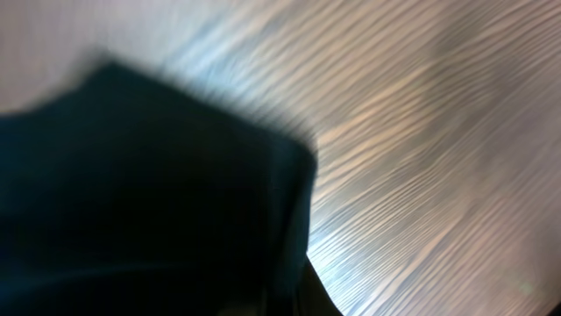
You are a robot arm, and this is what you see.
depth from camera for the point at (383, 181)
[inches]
It's roughly 10.6 in from the lens.
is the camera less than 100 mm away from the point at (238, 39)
No.
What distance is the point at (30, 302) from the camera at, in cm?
Roughly 20.0 cm from the viewpoint.
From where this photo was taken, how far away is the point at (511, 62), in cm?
Close to 30.4 cm.
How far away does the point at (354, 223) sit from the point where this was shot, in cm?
The depth is 26.5 cm.
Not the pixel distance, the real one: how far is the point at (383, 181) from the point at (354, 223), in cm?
Somewhere around 4.9 cm.
